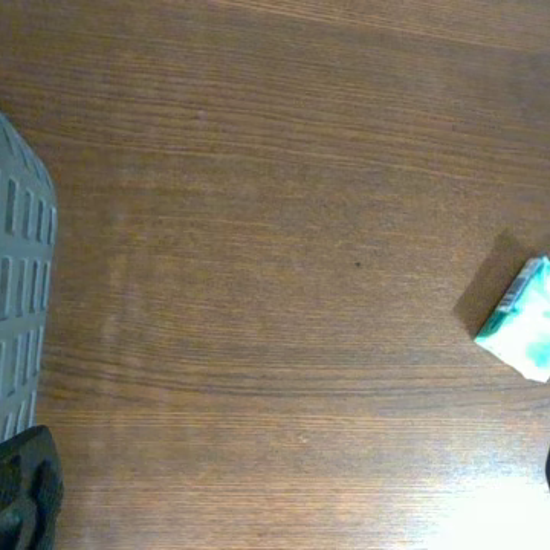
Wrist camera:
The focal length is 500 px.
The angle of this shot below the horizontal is 85 degrees.
